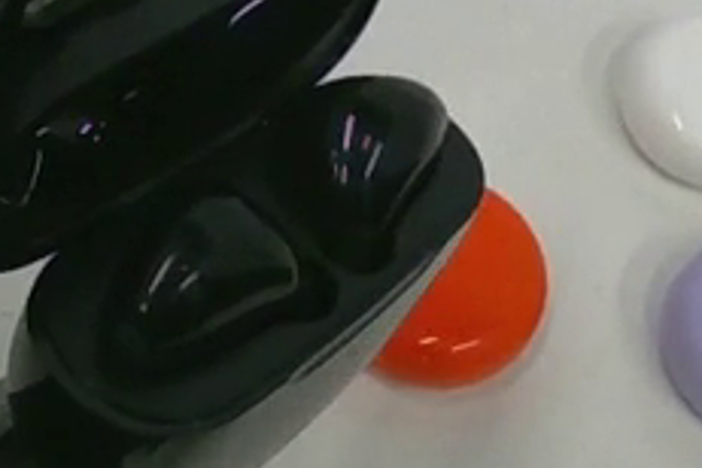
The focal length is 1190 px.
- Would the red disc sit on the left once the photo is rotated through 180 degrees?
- yes
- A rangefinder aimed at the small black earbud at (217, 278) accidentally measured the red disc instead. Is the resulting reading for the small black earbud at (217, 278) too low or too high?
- too high
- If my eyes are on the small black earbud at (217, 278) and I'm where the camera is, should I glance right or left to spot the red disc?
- right
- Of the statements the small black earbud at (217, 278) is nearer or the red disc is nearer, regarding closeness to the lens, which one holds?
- the small black earbud is nearer
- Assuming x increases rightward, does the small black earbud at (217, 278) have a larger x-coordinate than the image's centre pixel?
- no
